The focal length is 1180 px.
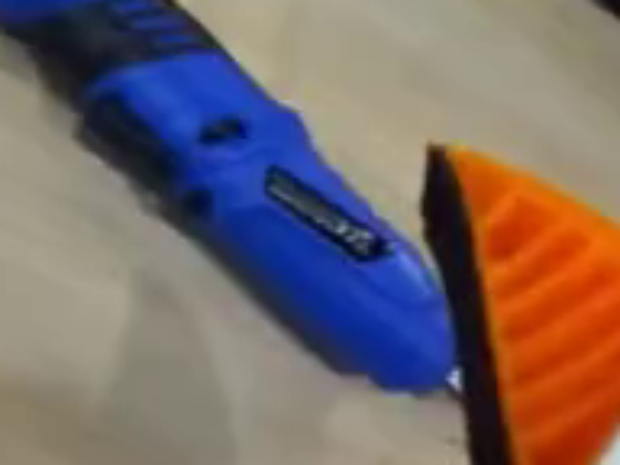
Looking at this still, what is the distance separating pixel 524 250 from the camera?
0.187 m

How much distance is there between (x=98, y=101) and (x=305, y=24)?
0.107m

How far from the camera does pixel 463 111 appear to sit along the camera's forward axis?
47.7 cm

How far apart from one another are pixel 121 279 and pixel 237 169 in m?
0.056

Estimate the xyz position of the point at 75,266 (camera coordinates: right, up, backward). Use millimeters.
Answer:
(-76, -11, -380)

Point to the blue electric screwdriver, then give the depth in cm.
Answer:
(205, 159), 36.9 cm

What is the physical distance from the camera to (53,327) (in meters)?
0.374

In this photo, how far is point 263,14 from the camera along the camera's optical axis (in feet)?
1.418

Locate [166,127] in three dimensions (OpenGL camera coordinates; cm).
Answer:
(-4.5, 3.3, -36.6)

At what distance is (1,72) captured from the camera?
373 millimetres

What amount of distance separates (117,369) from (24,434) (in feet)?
0.122

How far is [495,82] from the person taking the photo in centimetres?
48.9

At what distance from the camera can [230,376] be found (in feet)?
1.331

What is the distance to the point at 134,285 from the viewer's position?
0.390 meters

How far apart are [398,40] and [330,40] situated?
32 millimetres
